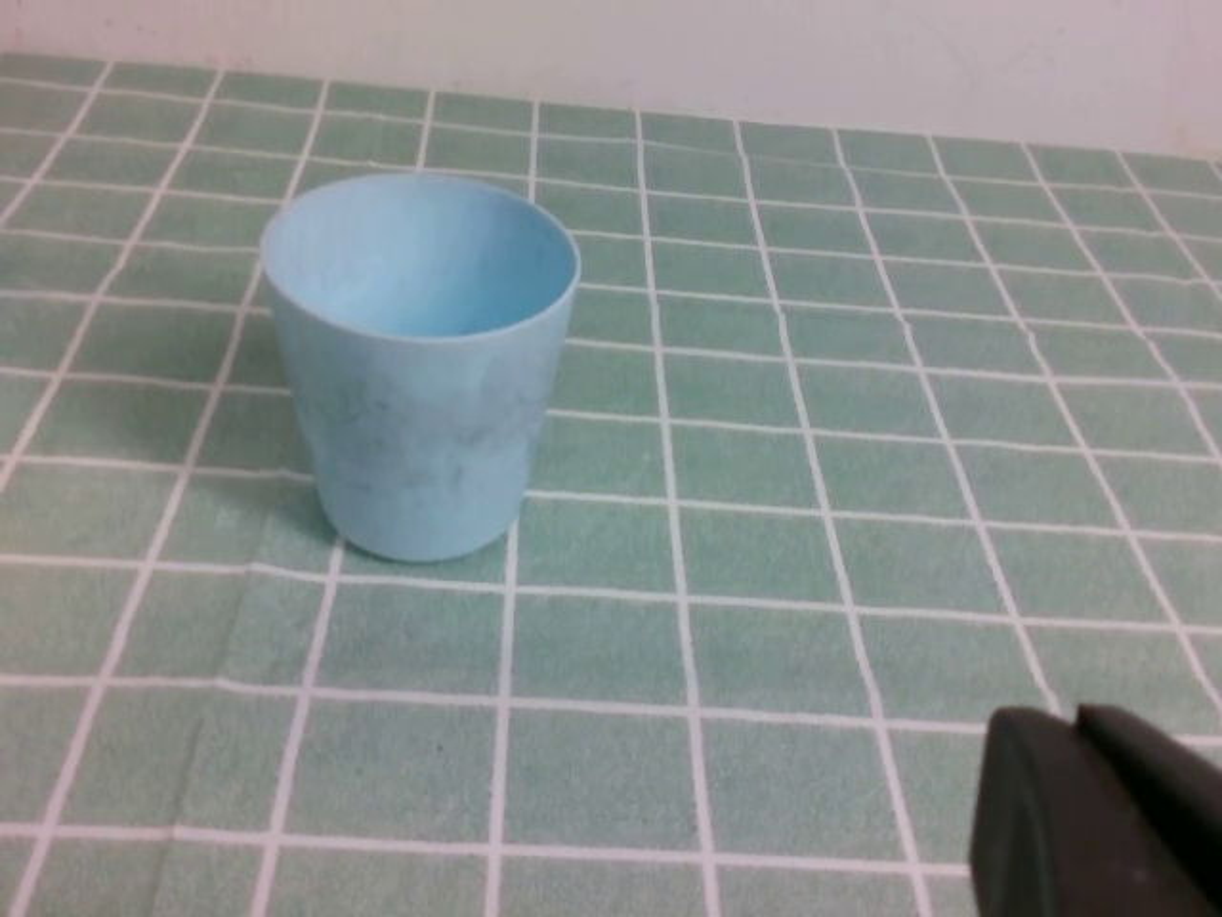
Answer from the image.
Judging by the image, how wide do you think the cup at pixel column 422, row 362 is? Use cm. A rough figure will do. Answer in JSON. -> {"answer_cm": 7}
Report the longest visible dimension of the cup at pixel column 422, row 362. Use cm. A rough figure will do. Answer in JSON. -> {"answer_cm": 11}
